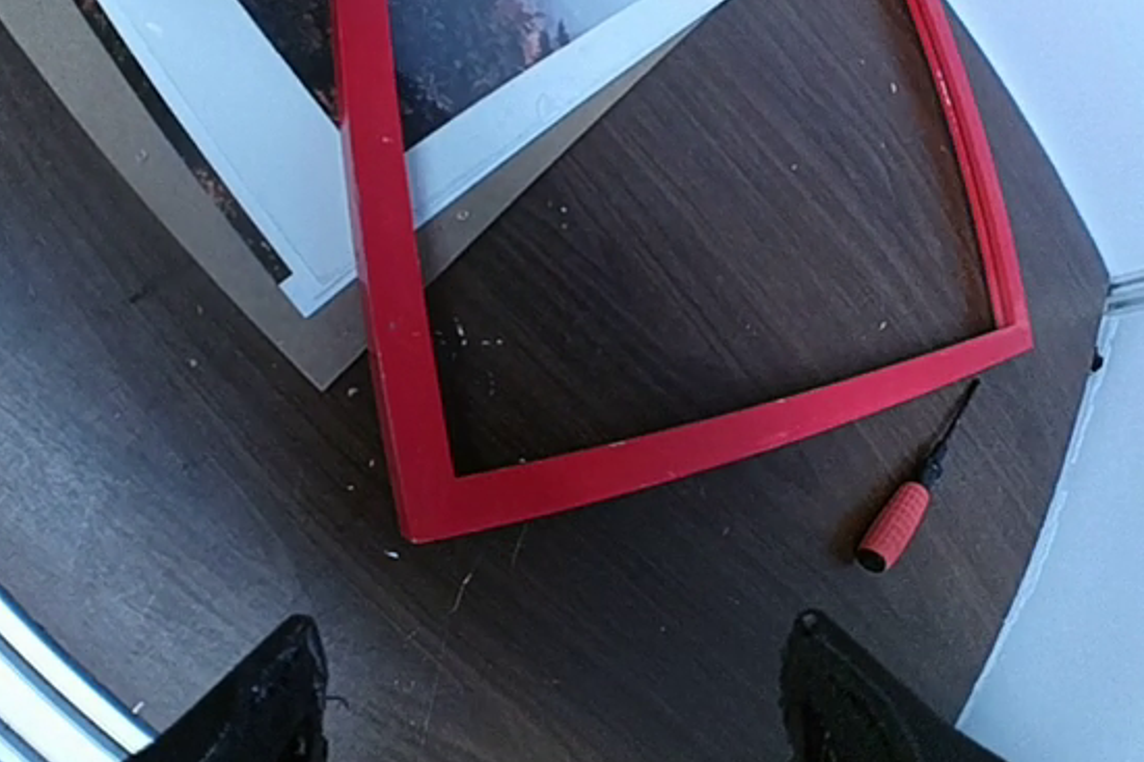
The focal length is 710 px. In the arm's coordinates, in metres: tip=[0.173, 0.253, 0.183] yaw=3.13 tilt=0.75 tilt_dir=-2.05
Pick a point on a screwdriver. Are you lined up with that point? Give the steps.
Screwdriver: pixel (895, 524)
Going straight down, the gripper lands at: (375, 532)
Offset right in the picture ≈ 0.267 m
Offset up in the picture ≈ -0.019 m
Picture right, in the arm's axes = (cos(yaw), sin(yaw)) = (cos(3.13), sin(3.13)) = (-1.000, 0.012)
Picture up, in the arm's axes = (-sin(yaw), cos(yaw)) = (-0.012, -1.000)
Move = offset right · picture right + offset up · picture up = 0.267 · (-1.000, 0.012) + (-0.019) · (-0.012, -1.000) = (-0.267, 0.022) m
New position = tip + move = (0.173, 0.253) + (-0.267, 0.022) = (-0.094, 0.275) m
Distance to move = √((-0.267)² + 0.022²) = 0.268 m
Lined up (within 0.02 m)? 0.268 ≥ 0.02, so no
